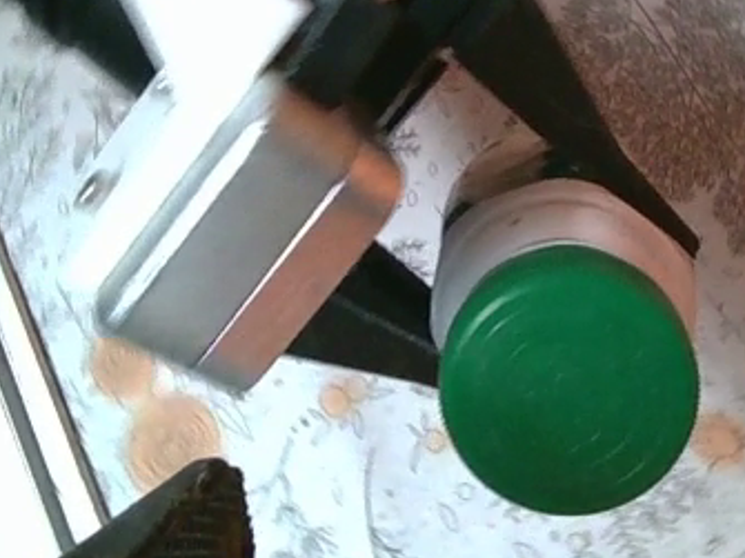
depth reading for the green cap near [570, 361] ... 127 mm.
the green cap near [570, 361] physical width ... 40 mm.
